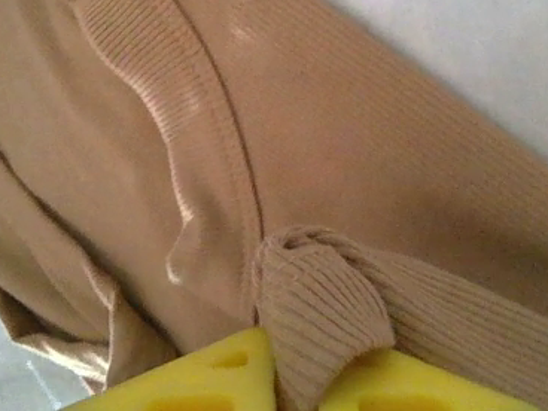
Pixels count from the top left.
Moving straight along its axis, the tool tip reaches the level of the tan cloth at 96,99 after 9.6 centimeters.
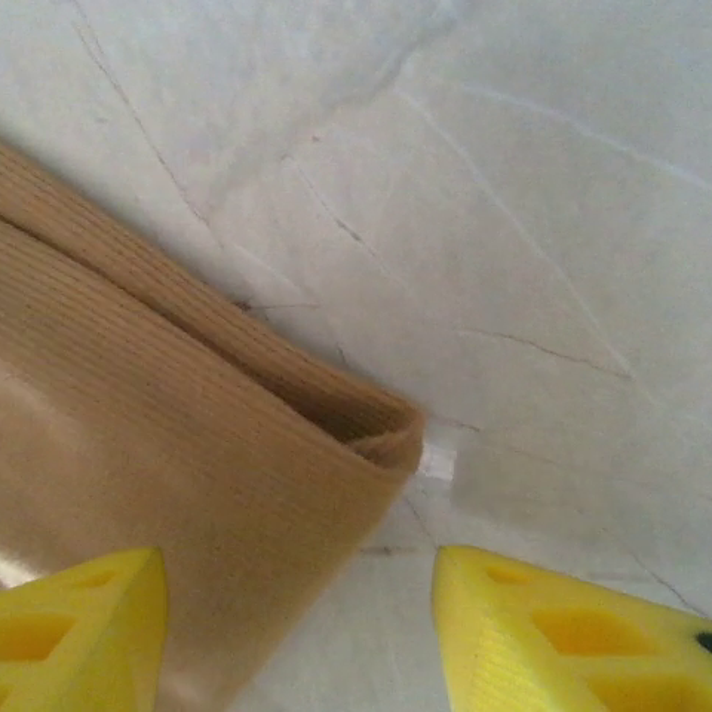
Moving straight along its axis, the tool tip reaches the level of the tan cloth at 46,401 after 2.8 centimeters.
